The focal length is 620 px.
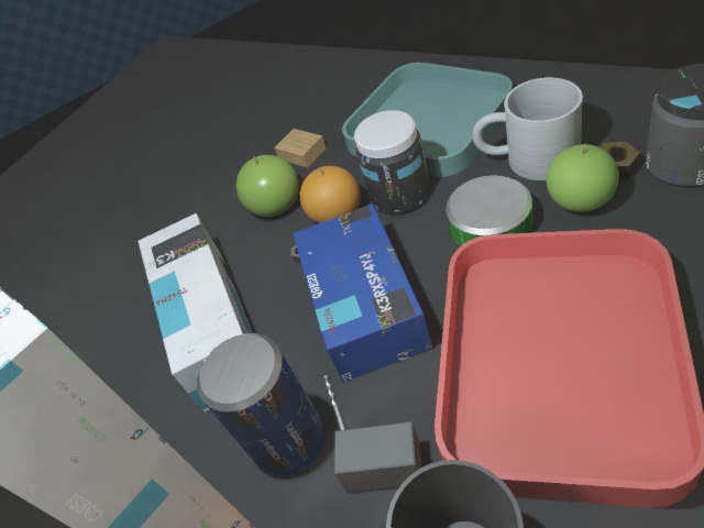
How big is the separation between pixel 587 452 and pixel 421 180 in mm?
324

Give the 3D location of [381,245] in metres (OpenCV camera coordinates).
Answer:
(0.028, -0.017, 0.589)

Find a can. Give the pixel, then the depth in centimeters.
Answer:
[262,404], 43.6 centimeters

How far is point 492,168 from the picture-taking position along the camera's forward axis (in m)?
0.70

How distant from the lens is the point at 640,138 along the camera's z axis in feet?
2.22

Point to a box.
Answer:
(361,294)

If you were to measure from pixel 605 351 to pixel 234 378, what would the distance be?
1.002 feet

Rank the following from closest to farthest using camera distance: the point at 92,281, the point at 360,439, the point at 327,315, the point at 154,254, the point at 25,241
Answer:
the point at 360,439 → the point at 327,315 → the point at 154,254 → the point at 92,281 → the point at 25,241

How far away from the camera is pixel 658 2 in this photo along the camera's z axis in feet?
7.28

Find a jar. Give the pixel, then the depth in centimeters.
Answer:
[392,161], 63.4 centimeters

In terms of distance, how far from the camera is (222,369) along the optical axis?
1.486 ft

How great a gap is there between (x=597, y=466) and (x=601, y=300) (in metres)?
0.15

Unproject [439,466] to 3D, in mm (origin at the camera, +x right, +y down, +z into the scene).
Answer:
(58, 136, 414)

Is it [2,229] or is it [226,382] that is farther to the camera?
[2,229]

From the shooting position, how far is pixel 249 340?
0.47 metres

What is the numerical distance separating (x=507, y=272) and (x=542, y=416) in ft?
0.50

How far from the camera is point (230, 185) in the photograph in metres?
0.81

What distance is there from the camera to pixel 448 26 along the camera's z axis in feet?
8.09

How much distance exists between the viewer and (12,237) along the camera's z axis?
0.85m

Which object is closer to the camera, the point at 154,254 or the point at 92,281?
the point at 154,254

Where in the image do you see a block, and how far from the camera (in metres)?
(300, 147), 0.783 metres
